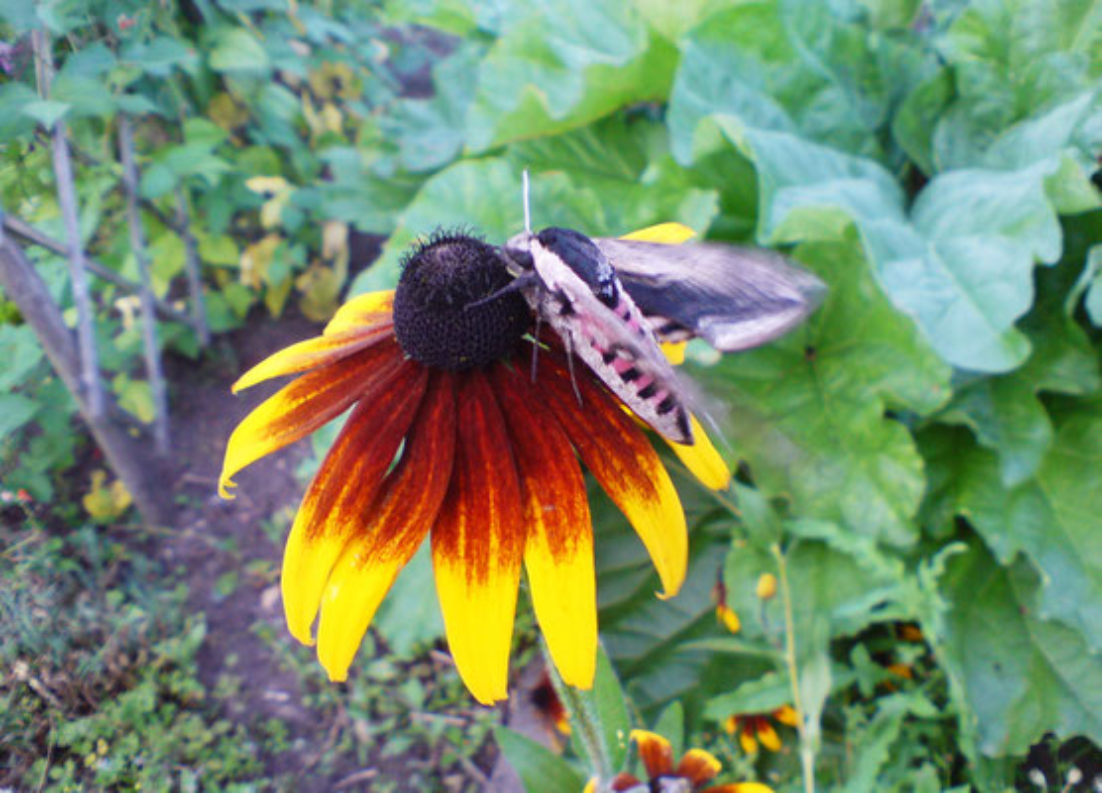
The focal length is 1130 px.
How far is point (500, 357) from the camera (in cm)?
18.3
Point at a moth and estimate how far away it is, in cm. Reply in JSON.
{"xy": [653, 308], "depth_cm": 17.9}
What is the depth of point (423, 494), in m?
0.173
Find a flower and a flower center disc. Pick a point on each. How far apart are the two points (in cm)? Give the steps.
Flower: pixel (458, 466), depth ≈ 17.8 cm
Flower center disc: pixel (454, 308), depth ≈ 17.2 cm
Gap across the image ≈ 2.4 cm
Depth gap = 17.8 - 17.2 = 0.6 cm
Total distance = √(gap across the image² + depth gap²) = √(2.4² + 0.6²) = 2.5 cm
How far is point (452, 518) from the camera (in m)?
0.174
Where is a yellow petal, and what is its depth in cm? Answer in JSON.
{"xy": [480, 546], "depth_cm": 17.0}
